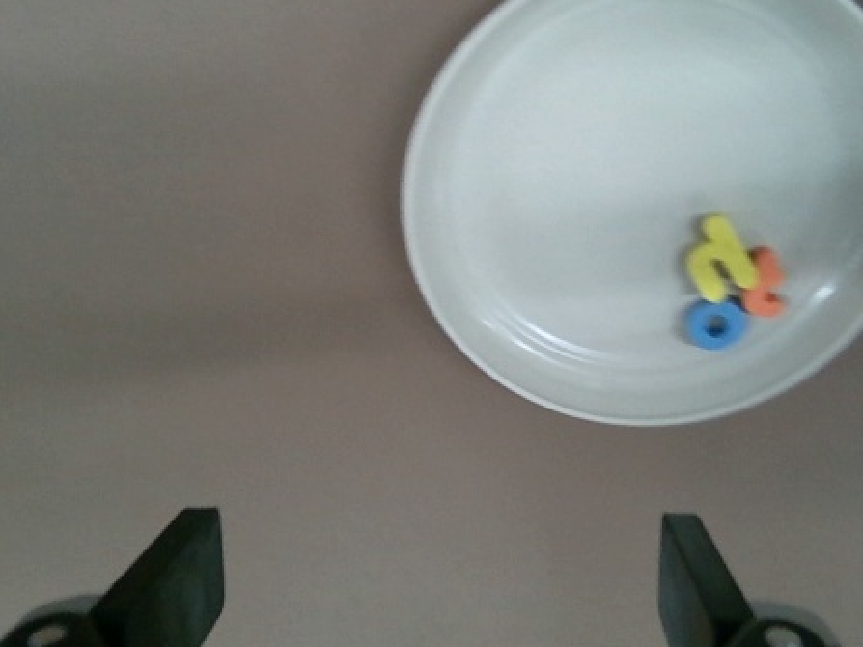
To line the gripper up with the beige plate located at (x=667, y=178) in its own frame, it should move 8.1 centimetres right and 7.5 centimetres up.
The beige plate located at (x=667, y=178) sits 18.6 centimetres from the gripper's fingertips.
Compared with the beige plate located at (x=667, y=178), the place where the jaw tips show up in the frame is lower.
